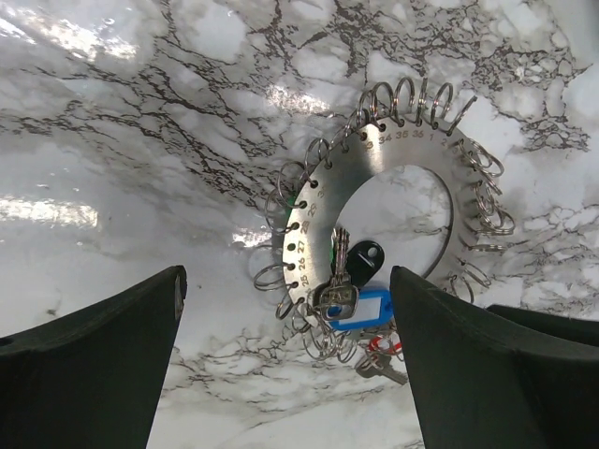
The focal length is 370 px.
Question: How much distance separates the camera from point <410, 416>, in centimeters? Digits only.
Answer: 29.3

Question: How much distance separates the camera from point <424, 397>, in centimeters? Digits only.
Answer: 11.0

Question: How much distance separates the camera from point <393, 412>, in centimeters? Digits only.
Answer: 28.4

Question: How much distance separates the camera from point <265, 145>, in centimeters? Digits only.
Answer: 17.5

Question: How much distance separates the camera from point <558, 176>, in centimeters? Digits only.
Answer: 25.3

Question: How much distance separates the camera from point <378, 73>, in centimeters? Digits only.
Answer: 18.2

